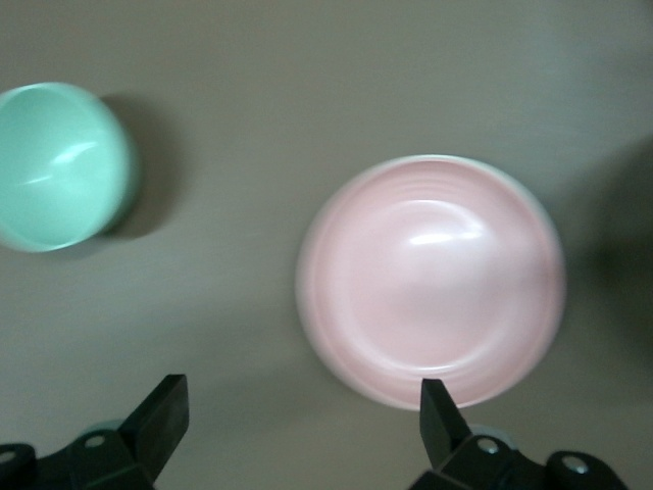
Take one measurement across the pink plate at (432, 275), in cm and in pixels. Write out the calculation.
True size: about 21.7 cm
Edges: (296, 290), (563, 273)
Size in the image = sqrt((563 - 296)^2 + (290 - 273)^2) = 268 px
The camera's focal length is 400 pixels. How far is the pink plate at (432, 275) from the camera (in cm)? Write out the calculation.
Distance from the camera = focal length * true size / size in the image = 400 * 21.7 / 268 = 32.4 cm
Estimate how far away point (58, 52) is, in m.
0.366
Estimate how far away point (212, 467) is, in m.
0.369
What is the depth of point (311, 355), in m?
0.352
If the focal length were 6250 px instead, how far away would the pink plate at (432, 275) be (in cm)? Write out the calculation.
Distance from the camera = focal length * true size / size in the image = 6250 * 21.7 / 268 = 506.1 cm
